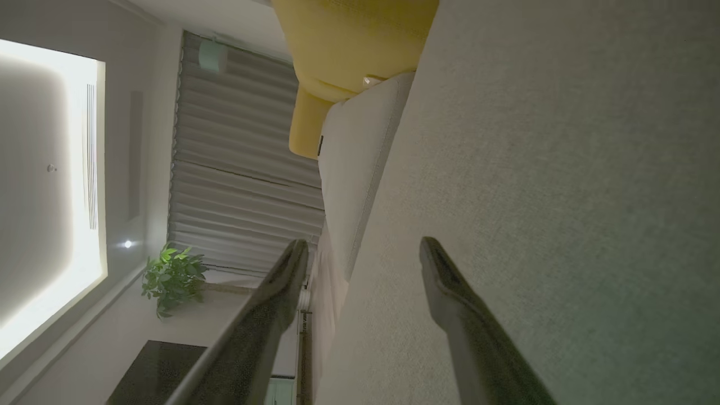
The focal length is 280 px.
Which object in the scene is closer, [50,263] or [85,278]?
[50,263]

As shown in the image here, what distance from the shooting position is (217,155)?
11.874 ft

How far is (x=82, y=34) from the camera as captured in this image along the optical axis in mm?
2108

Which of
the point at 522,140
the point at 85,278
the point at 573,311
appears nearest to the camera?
the point at 573,311

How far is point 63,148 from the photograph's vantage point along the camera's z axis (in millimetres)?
2157

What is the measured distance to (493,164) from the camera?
0.603 ft

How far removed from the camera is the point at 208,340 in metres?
2.95

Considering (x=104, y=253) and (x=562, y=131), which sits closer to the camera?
(x=562, y=131)

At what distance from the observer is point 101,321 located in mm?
2804

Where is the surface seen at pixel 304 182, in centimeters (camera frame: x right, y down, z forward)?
(-79.4, -60.1, 390.5)

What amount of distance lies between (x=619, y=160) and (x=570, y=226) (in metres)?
0.03

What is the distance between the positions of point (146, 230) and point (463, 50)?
462.7cm

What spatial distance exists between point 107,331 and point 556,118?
3.88m

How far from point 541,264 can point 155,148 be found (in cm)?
433.9

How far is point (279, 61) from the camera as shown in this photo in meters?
3.36

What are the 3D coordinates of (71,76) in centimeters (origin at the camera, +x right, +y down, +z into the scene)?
(-228.7, -118.0, 205.8)

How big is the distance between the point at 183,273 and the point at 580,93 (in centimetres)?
387.3

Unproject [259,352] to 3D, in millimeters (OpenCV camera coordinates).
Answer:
(-24, 31, 66)

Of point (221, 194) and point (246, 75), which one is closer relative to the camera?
point (246, 75)

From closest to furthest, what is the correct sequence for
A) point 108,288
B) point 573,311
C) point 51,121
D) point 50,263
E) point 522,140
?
point 573,311 < point 522,140 < point 51,121 < point 50,263 < point 108,288

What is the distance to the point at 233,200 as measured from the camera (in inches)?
151.28

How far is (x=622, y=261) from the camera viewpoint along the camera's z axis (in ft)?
0.35

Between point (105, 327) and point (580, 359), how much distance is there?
3.90 metres
